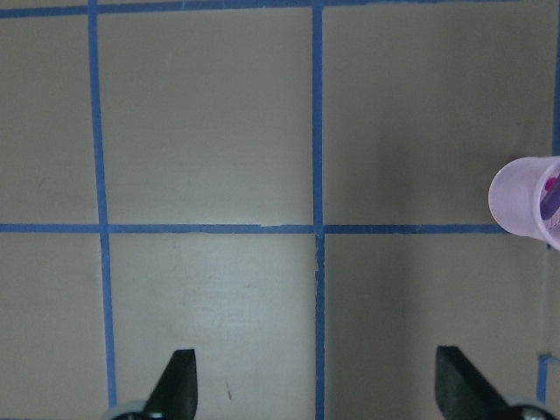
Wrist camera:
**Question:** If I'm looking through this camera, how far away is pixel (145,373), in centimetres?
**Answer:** 46.8 centimetres

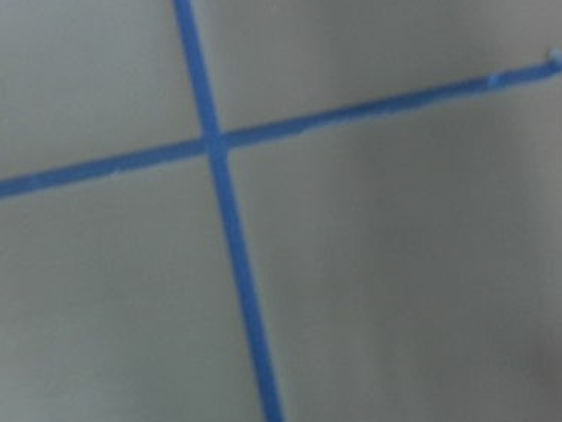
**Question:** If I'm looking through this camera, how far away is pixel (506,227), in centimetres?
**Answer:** 39.0 centimetres

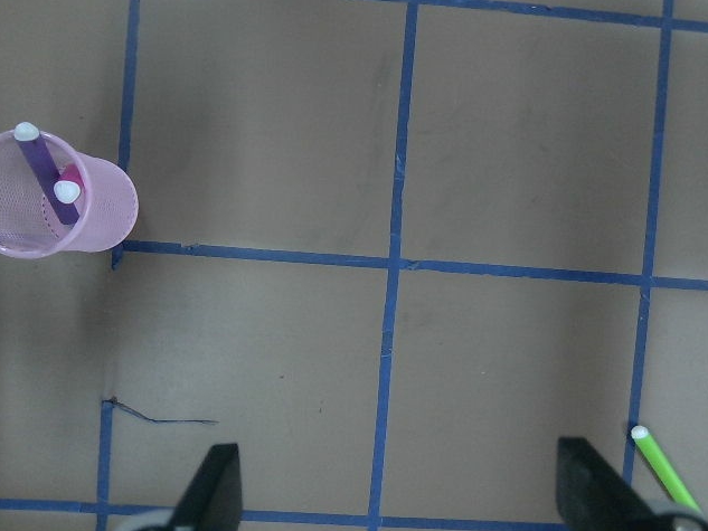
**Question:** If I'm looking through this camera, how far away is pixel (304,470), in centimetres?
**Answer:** 47.7 centimetres

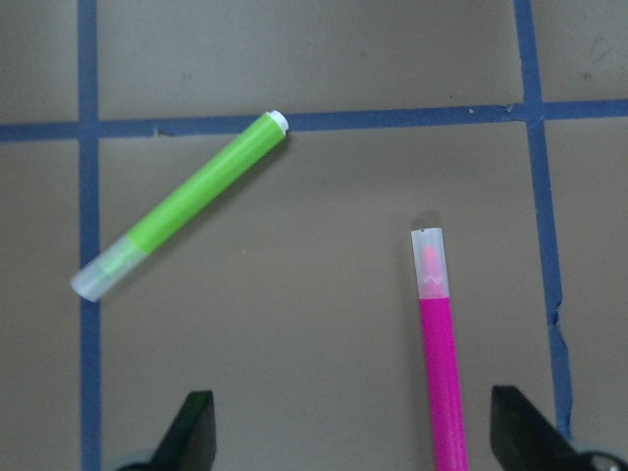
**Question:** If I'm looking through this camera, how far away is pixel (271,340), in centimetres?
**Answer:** 23.3 centimetres

